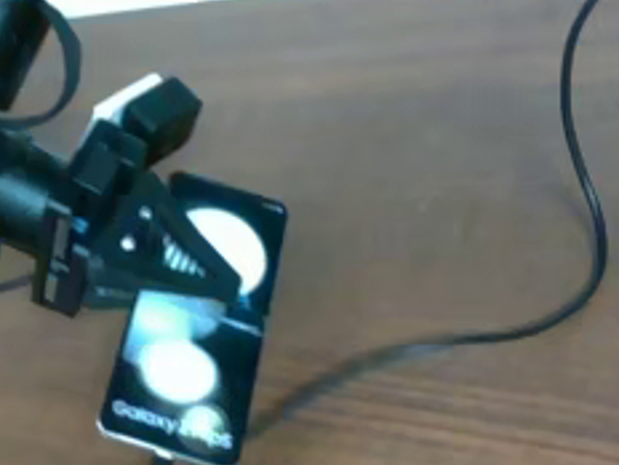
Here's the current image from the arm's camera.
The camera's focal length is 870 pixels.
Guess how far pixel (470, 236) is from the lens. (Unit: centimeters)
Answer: 52.3 cm
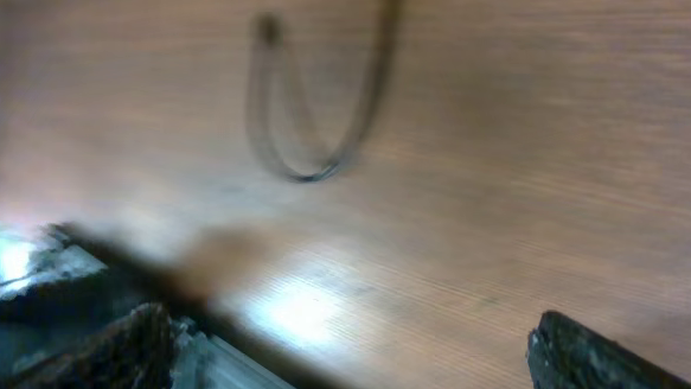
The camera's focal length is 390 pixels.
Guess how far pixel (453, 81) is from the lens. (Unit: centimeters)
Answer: 19.8 cm
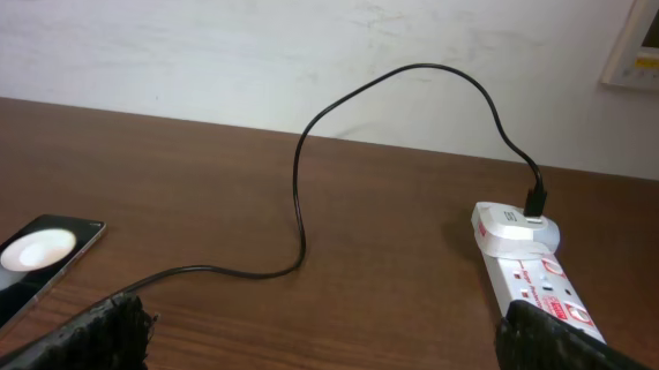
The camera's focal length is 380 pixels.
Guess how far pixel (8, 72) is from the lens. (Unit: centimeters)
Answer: 63.4 cm
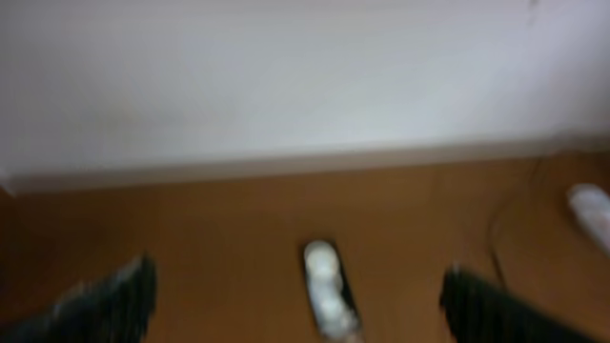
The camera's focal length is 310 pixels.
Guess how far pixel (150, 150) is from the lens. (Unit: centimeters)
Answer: 64.0 cm
